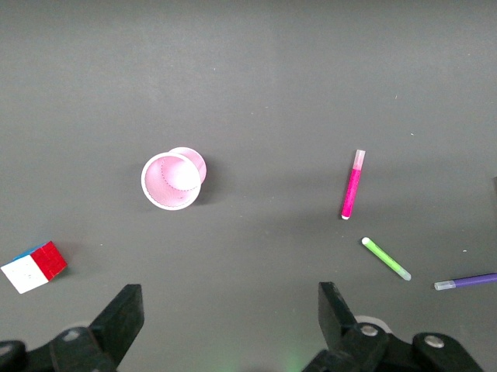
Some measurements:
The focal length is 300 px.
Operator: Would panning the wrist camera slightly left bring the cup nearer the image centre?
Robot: Yes
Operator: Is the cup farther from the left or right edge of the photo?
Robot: Right
